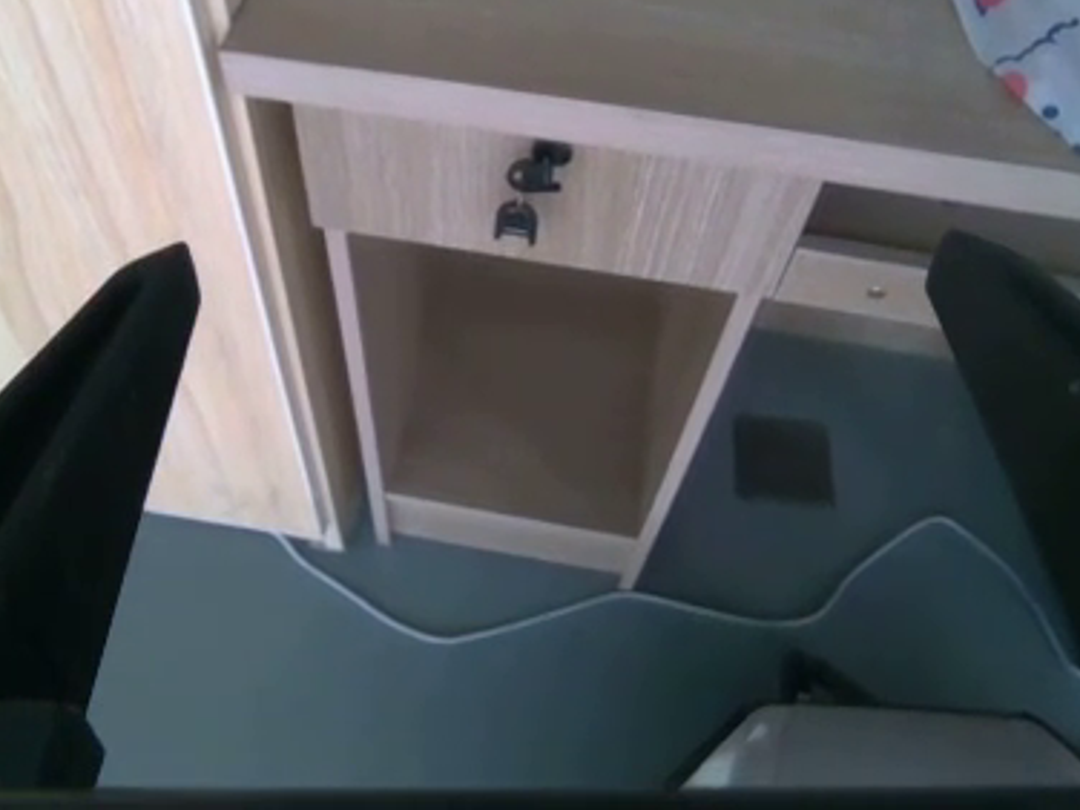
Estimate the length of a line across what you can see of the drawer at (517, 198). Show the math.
Actual size ~ 27.6 cm
Endpoints: (305, 167), (776, 236)
Size in pixels = sqrt((776 - 305)**2 + (236 - 167)**2) = 476 px
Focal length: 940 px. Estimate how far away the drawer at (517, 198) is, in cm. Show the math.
Distance = focal length * actual size / size in pixels = 940 * 27.6 / 476 = 54.5 cm
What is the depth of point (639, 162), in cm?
50.2
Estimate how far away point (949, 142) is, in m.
0.46
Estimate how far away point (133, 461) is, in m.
0.11
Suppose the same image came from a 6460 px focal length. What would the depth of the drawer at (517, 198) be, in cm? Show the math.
Distance = focal length * actual size / size in pixels = 6460 * 27.6 / 476 = 374.6 cm
